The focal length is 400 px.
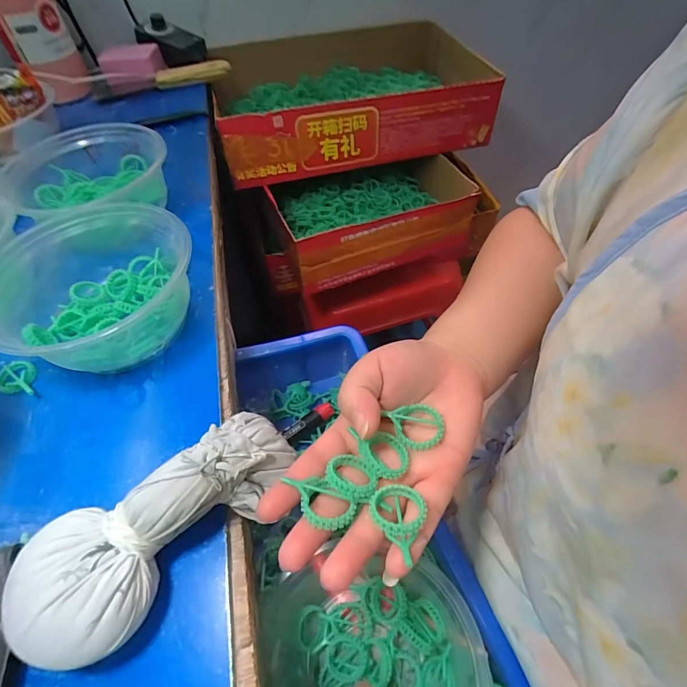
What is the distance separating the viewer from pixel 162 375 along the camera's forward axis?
28.7 centimetres

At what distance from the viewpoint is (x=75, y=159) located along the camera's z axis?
1.278 ft

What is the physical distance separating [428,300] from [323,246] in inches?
10.82

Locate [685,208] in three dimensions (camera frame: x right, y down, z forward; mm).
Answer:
(140, -55, 162)

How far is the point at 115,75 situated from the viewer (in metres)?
0.547

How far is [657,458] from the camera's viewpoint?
0.148 meters

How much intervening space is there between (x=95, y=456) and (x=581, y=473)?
0.267 meters

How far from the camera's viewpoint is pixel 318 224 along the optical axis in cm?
60.5

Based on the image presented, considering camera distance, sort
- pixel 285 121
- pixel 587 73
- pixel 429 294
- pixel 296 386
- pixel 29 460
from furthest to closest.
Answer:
pixel 587 73, pixel 429 294, pixel 285 121, pixel 296 386, pixel 29 460

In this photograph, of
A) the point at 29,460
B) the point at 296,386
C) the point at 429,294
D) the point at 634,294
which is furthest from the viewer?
the point at 429,294

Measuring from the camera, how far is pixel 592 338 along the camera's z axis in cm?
18.1

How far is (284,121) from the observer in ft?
1.737

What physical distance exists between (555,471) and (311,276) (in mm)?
421

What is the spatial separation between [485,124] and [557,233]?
390mm

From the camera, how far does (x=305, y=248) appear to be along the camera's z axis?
507mm

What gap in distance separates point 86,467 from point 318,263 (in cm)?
36.5

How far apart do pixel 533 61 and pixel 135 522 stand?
1.038m

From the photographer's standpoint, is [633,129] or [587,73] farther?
[587,73]

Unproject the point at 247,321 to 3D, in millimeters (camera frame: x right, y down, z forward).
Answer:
(-272, -63, 1140)

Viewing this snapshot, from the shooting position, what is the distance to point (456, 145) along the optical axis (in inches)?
24.10

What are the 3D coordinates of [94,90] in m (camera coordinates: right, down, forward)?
(-0.332, -0.339, 0.545)

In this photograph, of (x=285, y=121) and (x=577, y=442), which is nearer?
(x=577, y=442)

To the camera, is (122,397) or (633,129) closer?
(633,129)
